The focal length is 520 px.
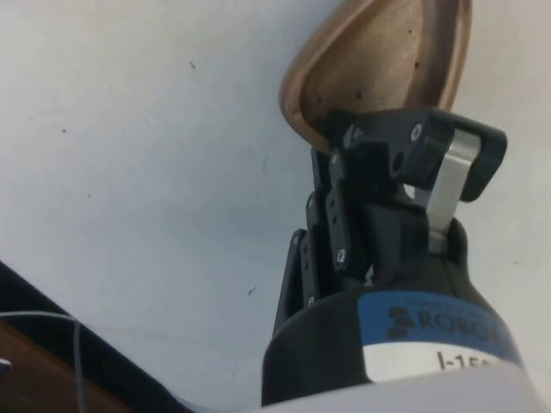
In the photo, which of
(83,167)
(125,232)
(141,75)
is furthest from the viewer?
(125,232)

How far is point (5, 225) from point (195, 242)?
17.1 centimetres

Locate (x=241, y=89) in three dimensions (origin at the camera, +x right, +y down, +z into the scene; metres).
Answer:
(-0.022, -0.074, 0.308)

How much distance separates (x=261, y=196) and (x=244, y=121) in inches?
2.80

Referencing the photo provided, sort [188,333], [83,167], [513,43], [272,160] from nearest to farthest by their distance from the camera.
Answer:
[513,43] → [272,160] → [83,167] → [188,333]

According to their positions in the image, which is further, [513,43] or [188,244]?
[188,244]

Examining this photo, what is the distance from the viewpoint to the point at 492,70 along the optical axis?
27.5cm

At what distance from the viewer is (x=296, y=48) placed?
28.1 centimetres

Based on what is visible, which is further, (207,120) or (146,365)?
(146,365)

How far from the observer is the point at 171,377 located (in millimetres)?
696

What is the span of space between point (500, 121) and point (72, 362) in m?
0.75

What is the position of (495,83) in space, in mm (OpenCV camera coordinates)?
(115, -70, 280)

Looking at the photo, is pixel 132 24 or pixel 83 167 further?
pixel 83 167

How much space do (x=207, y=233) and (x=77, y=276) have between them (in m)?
0.17

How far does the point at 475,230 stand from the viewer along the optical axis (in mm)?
375

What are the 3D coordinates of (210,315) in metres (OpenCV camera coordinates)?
(-0.070, 0.103, 0.540)

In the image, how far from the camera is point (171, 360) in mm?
650

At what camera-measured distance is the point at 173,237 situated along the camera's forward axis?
43.9cm

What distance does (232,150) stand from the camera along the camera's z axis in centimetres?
34.8

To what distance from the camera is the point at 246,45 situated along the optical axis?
0.28 meters

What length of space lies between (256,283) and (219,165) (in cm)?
15.3

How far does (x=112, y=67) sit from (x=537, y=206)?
28.2cm

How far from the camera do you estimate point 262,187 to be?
37.2 centimetres
